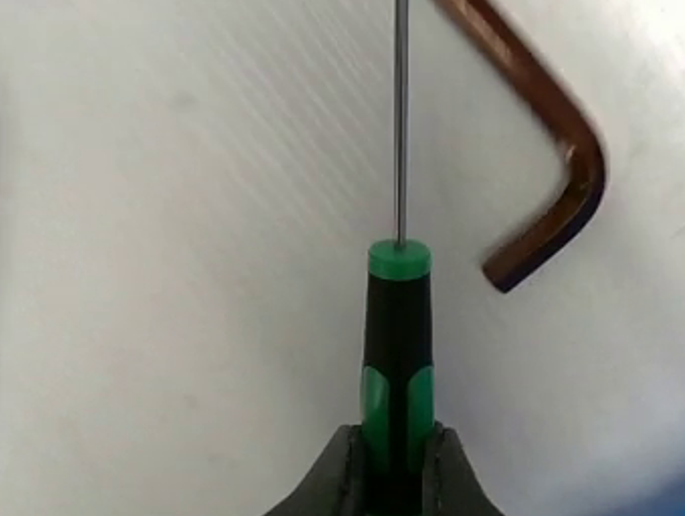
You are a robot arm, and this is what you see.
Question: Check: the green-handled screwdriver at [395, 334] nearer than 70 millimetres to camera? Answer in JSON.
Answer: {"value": false}

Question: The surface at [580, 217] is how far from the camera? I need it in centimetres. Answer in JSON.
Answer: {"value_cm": 20.7}

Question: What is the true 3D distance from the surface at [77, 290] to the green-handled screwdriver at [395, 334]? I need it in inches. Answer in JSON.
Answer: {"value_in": 6.4}

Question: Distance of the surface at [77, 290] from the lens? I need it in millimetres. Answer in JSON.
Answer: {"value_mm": 261}

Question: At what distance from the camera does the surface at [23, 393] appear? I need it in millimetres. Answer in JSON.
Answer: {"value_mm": 278}

